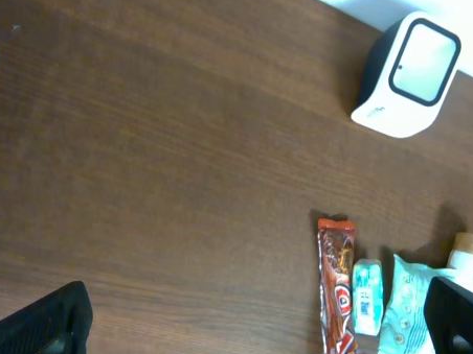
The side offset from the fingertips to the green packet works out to 12.3 cm right.
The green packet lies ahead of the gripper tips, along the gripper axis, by 23.1 cm.
